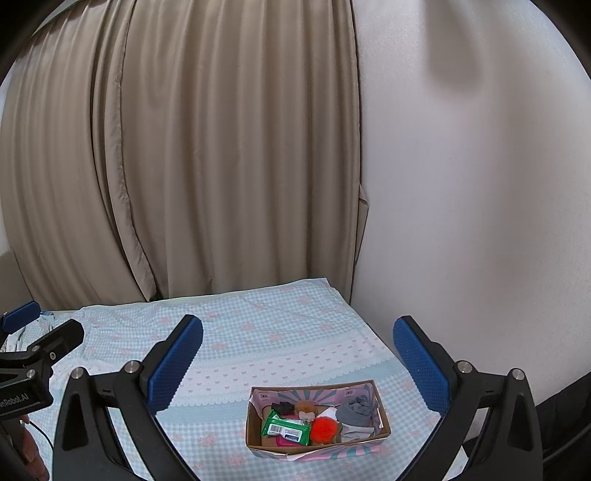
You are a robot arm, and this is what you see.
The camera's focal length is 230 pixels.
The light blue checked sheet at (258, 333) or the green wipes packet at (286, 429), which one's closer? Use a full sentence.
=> For the green wipes packet at (286, 429) versus the light blue checked sheet at (258, 333), closer to the camera is the green wipes packet.
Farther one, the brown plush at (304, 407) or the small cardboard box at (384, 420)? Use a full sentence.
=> Between the brown plush at (304, 407) and the small cardboard box at (384, 420), the greater distance from the camera belongs to the brown plush.
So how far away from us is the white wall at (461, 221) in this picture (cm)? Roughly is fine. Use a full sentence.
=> From where the picture was taken, the white wall at (461, 221) is about 51 centimeters away.
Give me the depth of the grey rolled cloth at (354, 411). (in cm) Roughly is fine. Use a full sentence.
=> The grey rolled cloth at (354, 411) appears at a camera distance of 42 centimeters.
